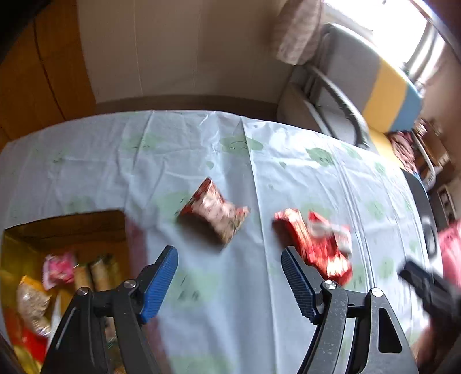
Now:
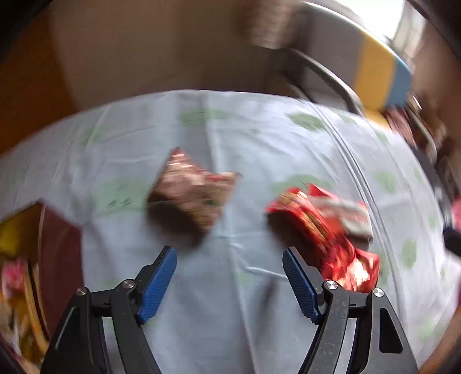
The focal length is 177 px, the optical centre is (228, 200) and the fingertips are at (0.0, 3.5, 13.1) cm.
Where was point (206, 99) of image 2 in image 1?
[242, 126]
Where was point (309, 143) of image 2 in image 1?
[320, 177]
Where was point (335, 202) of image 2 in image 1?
[325, 226]
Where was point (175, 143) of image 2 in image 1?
[222, 168]
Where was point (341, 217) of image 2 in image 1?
[328, 237]
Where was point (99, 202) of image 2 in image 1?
[162, 211]
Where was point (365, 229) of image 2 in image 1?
[345, 246]
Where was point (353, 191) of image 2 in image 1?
[346, 217]
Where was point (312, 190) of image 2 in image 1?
[310, 215]
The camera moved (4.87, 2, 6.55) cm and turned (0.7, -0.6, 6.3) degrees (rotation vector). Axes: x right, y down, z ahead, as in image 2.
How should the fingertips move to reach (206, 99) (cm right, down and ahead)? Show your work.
Match in image 1: (242, 126)
Lens distortion: too large to triangulate
Estimated depth ≈ 22.7 cm
Right of the camera ≈ -3.3 cm
Down from the camera ≈ -14.8 cm
From the fingertips = (right, down, depth) − fingertips = (-3.3, -14.8, 22.7) − (0.0, 3.5, 13.1) = (-3.3, -18.3, 9.6) cm
Between the fingers? no
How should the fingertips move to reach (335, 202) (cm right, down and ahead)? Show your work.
Match in image 1: (325, 226)
Lens distortion: too large to triangulate
Estimated depth ≈ 14.2 cm
Right of the camera ≈ 9.9 cm
Down from the camera ≈ 0.2 cm
From the fingertips = (right, down, depth) − fingertips = (9.9, 0.2, 14.2) − (0.0, 3.5, 13.1) = (9.9, -3.3, 1.1) cm
Between the fingers? no
